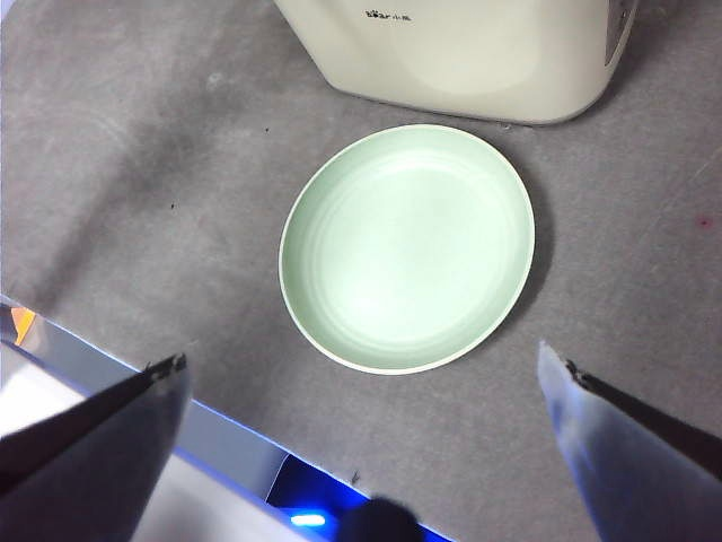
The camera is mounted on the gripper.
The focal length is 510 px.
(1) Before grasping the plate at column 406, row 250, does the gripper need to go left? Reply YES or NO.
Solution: NO
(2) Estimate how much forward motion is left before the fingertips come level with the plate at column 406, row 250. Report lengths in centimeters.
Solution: Roughly 26.2 centimeters.
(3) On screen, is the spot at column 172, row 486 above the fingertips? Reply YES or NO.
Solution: NO.
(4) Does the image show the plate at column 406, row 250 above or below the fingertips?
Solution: Above.
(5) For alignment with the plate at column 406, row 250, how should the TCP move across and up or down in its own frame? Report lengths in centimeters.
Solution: Right: 2.9 centimeters / down: 5.8 centimeters.
